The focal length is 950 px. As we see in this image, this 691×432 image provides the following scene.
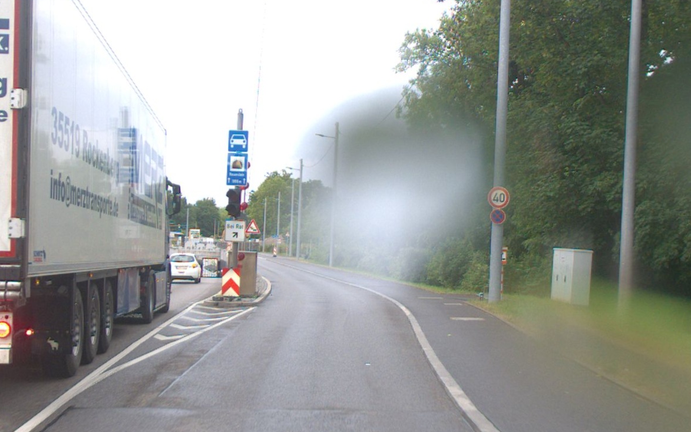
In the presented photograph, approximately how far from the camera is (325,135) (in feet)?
250

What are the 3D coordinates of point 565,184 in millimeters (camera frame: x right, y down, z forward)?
(6897, -925, 30310)

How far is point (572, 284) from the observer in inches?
1184

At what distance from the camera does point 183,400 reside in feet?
31.2

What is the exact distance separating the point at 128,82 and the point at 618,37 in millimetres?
20170

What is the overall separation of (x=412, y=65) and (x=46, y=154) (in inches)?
1944

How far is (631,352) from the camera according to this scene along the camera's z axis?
45.8 ft

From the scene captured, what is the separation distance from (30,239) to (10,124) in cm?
105

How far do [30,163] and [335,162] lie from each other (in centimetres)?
6849

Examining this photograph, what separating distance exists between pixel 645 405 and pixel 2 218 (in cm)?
628

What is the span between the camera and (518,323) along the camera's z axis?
62.9 ft

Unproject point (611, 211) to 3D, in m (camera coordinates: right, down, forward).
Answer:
(9.11, -0.12, 33.03)

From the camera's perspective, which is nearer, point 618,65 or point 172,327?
point 172,327

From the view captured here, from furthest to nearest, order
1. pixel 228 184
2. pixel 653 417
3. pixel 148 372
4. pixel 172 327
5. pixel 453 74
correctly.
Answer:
pixel 453 74 → pixel 228 184 → pixel 172 327 → pixel 148 372 → pixel 653 417

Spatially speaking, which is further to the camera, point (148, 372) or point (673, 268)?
point (673, 268)

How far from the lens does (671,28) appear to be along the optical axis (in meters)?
31.1

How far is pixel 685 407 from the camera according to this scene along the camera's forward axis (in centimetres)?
907

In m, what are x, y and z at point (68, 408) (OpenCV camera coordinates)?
(-2.65, 1.75, 8.94)

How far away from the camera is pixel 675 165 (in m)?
27.4

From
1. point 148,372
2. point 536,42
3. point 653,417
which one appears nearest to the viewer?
point 653,417

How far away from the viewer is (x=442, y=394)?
10386 millimetres

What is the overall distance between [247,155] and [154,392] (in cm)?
1733

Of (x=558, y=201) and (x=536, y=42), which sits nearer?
(x=558, y=201)
